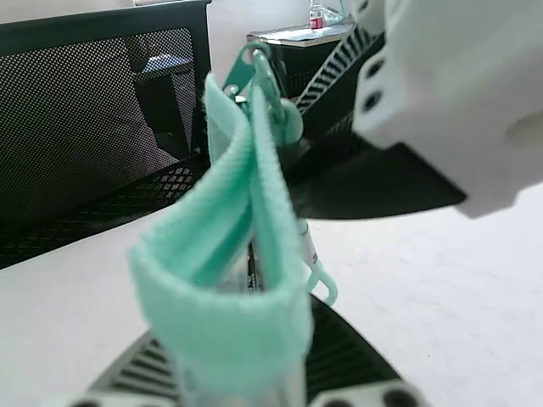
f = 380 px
Operator: Which is farther away in this picture, the spot at (85, 250) or the spot at (27, 382)?
Robot: The spot at (85, 250)
Operator: Could you figure out which of the spot at (120, 254) and the spot at (112, 301) is farther away?
Robot: The spot at (120, 254)
Operator: How far away from the viewer does the spot at (34, 302) sit in cm?
Robot: About 35.5 cm
Operator: Can you tell how far the spot at (19, 328) is from the camera in cm?
Robot: About 32.8 cm
